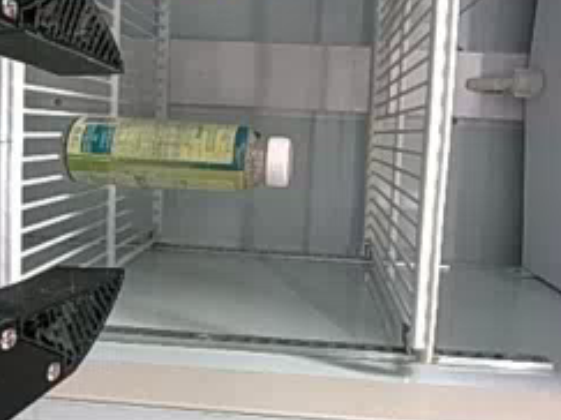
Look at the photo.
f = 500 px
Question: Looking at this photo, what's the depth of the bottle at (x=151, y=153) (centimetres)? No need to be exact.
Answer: around 39 centimetres

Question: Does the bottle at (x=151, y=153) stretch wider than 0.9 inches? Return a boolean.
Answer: true

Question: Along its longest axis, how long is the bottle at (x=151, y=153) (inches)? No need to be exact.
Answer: around 7 inches

